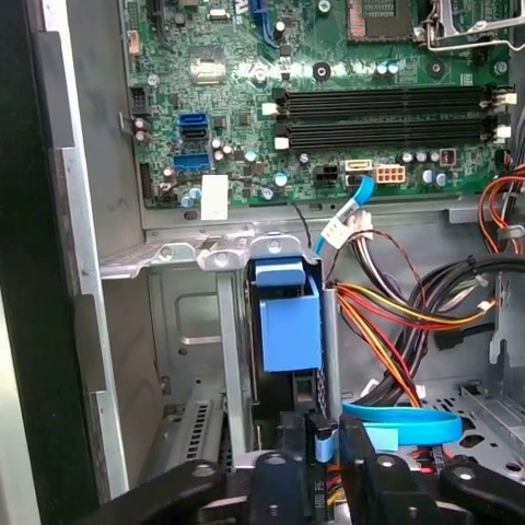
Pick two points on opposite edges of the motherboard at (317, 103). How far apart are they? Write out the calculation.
Actual size ≈ 23.7 cm
Endpoints: (130, 103), (508, 103)
Size in pixels = 508 − 130 = 378 px
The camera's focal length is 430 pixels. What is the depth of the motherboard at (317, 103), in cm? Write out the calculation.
Distance from the camera = focal length × actual size / size in pixels = 430 × 23.7 / 378 = 27.0 cm
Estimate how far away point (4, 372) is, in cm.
30.5
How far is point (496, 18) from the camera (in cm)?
27.5
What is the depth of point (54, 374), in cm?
13.1
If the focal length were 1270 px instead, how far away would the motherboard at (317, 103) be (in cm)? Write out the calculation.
Distance from the camera = focal length × actual size / size in pixels = 1270 × 23.7 / 378 = 79.6 cm
